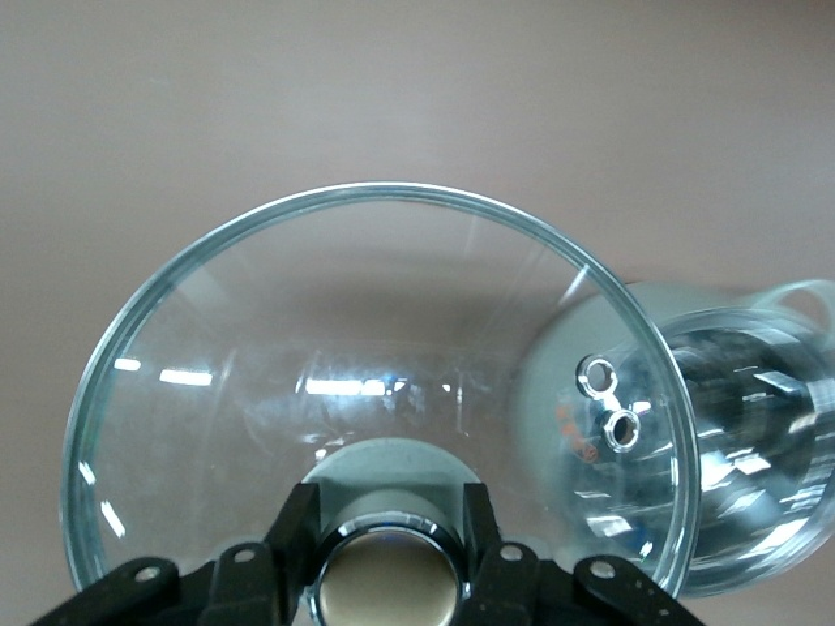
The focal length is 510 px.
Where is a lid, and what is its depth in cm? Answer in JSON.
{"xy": [349, 313], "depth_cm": 42.9}
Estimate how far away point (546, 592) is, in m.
0.108
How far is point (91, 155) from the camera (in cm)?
42.4
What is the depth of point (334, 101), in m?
0.424
